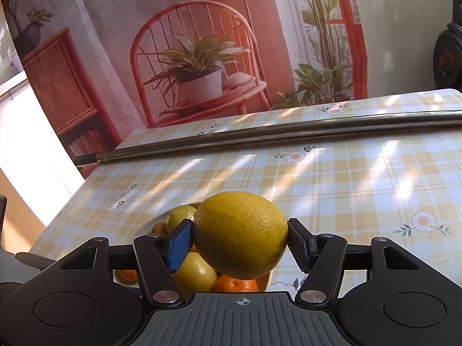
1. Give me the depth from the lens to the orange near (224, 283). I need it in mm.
208 millimeters.
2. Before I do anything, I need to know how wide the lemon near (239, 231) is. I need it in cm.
4.8 centimeters.
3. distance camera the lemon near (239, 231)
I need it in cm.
11.5 centimeters.
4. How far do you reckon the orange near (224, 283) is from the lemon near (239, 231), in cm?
12.1 centimeters.
